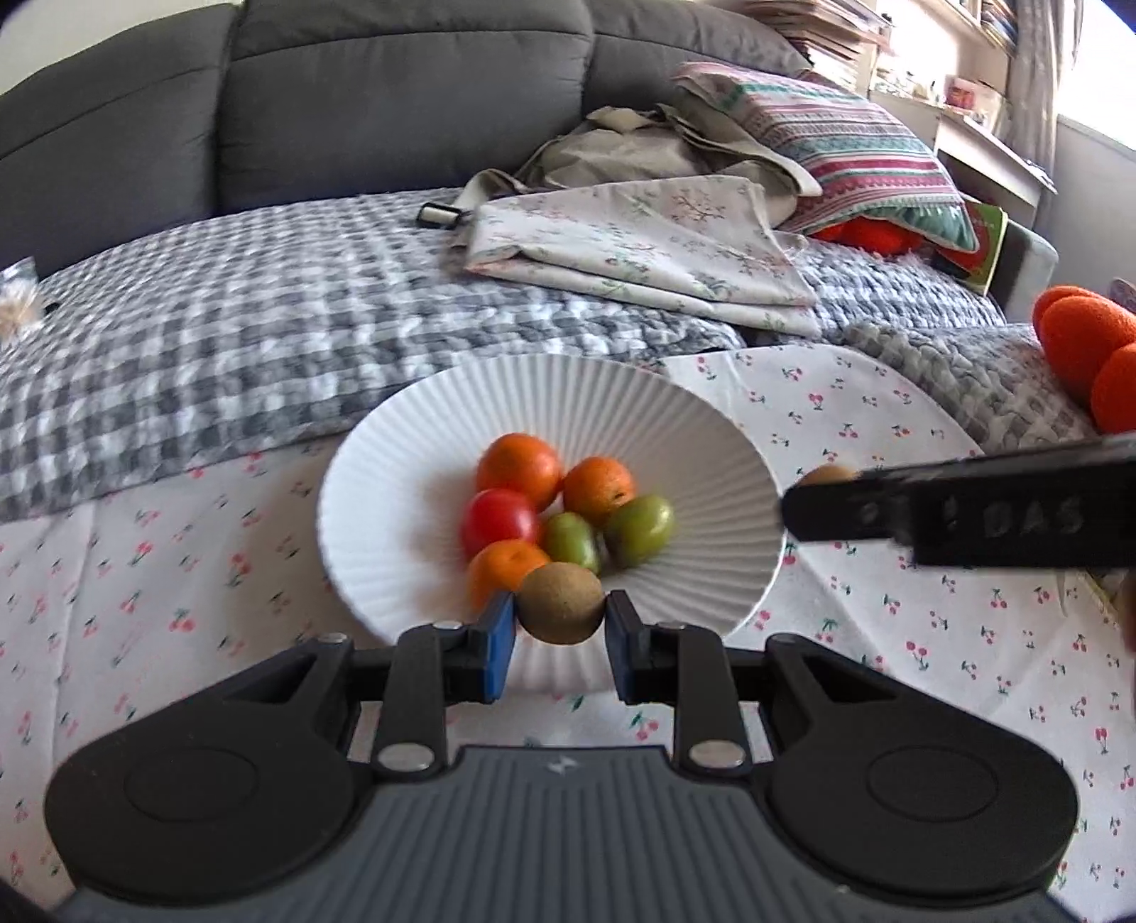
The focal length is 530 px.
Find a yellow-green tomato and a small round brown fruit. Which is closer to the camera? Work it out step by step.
Yellow-green tomato: pixel (640, 527), depth ≈ 23.2 cm
Small round brown fruit: pixel (558, 597), depth ≈ 13.9 cm
Depths: 13.9 < 23.2
Closer to the camera: small round brown fruit
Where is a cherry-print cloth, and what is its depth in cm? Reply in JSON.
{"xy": [135, 597], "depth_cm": 21.1}
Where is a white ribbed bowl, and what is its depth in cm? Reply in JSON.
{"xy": [396, 491], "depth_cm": 25.3}
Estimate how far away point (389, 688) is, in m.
0.08
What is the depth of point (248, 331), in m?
0.30
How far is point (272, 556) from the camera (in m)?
0.24
